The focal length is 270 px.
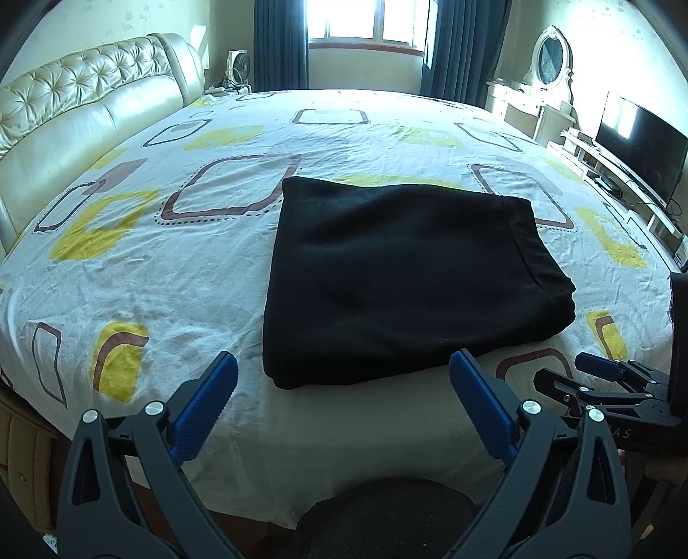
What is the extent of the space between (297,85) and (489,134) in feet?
7.338

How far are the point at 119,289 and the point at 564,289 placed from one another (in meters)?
0.506

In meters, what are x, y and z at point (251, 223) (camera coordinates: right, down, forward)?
(-0.115, -0.070, 0.315)

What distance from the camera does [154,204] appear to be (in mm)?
361

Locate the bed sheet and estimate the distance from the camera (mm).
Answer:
(142, 267), 259 mm

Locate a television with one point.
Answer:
[641, 146]

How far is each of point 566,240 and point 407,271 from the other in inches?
13.57

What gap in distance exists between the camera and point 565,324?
205 millimetres

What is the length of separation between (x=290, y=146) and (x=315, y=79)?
249.9cm

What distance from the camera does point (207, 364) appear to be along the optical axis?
0.186 m

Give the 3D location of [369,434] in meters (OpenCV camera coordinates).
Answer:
(0.019, 0.106, 0.159)

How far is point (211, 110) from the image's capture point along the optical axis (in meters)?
0.913

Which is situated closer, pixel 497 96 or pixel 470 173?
pixel 470 173

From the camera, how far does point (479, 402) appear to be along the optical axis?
0.257 ft

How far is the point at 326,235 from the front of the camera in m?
0.258

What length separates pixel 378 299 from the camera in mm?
213

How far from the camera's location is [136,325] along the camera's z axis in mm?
203

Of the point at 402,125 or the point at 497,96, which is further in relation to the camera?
the point at 497,96

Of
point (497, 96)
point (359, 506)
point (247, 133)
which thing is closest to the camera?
point (359, 506)

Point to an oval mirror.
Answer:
(553, 56)

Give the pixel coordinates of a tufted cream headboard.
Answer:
(78, 112)
